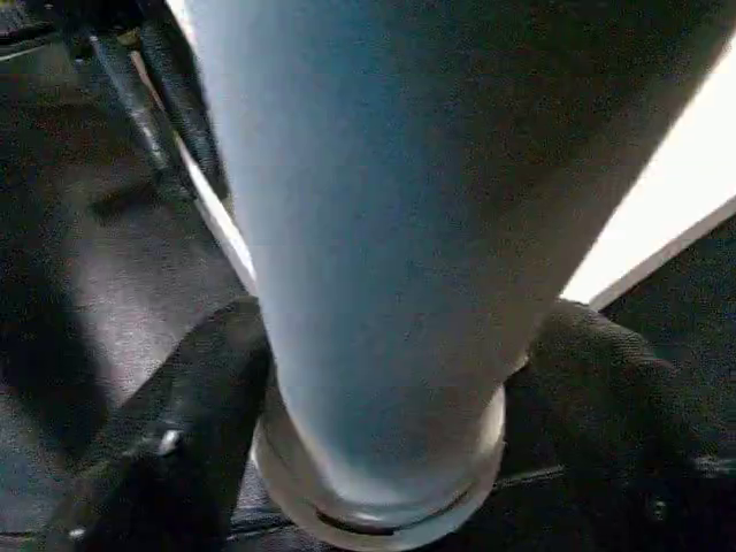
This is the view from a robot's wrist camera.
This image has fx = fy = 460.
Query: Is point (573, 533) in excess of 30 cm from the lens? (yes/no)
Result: No.
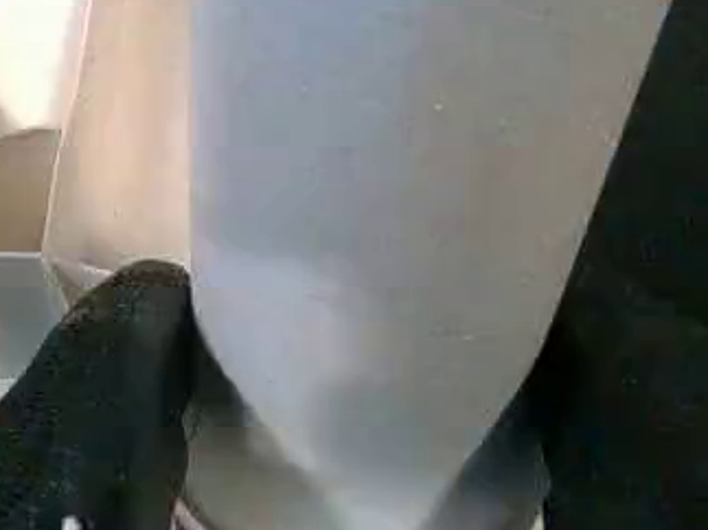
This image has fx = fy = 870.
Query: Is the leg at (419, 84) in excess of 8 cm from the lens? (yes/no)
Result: No.
